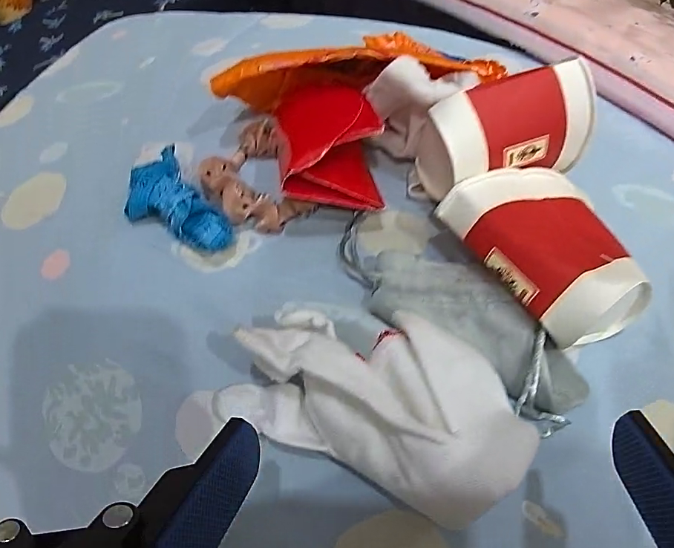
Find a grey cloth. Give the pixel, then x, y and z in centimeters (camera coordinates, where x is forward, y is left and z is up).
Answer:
(468, 309), at (19.0, -5.6, -1.5)

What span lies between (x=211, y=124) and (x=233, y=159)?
52 millimetres

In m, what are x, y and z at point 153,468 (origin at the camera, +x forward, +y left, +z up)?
(0.158, 0.075, -0.073)

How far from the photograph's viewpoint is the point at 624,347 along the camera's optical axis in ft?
0.617

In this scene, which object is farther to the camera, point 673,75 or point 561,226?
point 673,75

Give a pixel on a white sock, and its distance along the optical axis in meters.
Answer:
(423,420), 0.131 meters

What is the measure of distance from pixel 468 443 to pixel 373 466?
3.4cm

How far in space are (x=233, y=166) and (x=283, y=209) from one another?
4.4cm

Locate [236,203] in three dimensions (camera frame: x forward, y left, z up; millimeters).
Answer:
(216, 49, 34)

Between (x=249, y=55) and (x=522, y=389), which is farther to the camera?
(x=249, y=55)

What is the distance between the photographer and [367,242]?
0.734 feet

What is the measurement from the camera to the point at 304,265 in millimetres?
215

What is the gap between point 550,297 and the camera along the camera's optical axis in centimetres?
16.4

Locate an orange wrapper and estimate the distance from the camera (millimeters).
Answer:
(282,75), 236 millimeters

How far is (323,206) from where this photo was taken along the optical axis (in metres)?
0.238

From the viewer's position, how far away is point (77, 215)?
237mm

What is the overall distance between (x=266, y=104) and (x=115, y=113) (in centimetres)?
13.2

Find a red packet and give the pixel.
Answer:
(330, 145)

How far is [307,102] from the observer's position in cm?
23.1

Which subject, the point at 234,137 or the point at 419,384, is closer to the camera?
the point at 419,384

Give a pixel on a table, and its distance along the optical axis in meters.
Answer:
(59, 383), 0.176 meters

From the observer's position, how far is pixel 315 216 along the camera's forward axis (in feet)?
0.768
